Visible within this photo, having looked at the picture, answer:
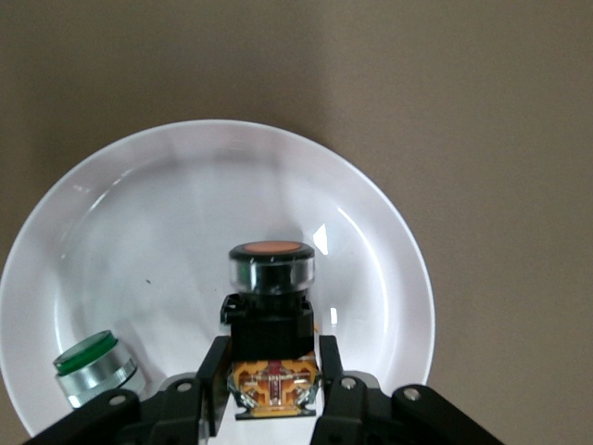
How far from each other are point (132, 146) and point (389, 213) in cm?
11.0

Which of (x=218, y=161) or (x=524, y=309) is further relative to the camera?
(x=524, y=309)

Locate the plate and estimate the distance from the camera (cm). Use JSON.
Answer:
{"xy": [185, 213], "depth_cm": 16.0}

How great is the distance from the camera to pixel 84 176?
0.145m

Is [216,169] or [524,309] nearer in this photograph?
[216,169]

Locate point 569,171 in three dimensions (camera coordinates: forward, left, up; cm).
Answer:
(17.0, -13.0, 2.5)

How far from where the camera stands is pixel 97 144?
157 mm

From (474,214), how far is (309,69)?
0.103 metres

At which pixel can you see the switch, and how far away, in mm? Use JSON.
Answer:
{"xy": [271, 302], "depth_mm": 139}

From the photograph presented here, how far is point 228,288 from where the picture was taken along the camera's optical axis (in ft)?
0.545

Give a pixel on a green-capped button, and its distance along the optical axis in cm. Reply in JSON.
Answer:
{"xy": [94, 369], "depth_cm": 14.3}

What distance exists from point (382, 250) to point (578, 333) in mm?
117

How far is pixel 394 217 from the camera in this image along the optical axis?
0.498ft

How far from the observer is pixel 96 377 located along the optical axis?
5.63 inches

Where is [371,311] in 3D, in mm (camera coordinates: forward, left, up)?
(169, -34, -41)

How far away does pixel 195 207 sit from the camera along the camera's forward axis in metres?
0.159

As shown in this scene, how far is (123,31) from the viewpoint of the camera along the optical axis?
0.151 meters

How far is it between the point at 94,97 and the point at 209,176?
6.0 centimetres

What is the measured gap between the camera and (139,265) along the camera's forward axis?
162 mm
